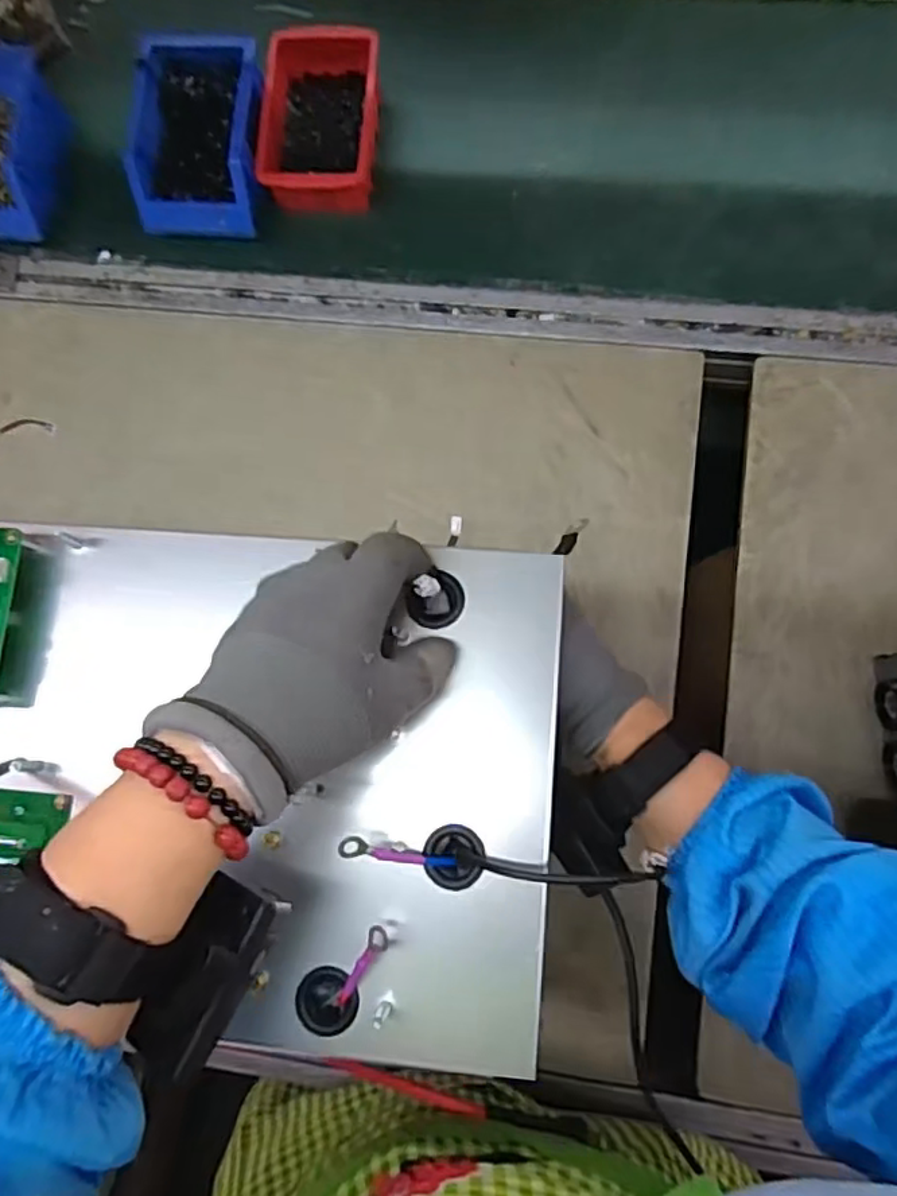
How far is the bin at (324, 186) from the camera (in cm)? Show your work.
Opposite edges: (330, 25), (312, 213)
True span: about 17.0 cm
Span in pixels = sqrt((330 - 312)^2 + (213 - 25)^2) = 189 px
Focal length: about 750 px
Depth = focal length * true span / span in pixels = 750 * 17.0 / 189 = 67.5 cm
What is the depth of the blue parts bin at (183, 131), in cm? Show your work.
Opposite edges: (196, 35), (188, 236)
True span: about 18.2 cm
Span in pixels = sqrt((196 - 188)^2 + (236 - 35)^2) = 201 px
Depth = focal length * true span / span in pixels = 750 * 18.2 / 201 = 67.9 cm
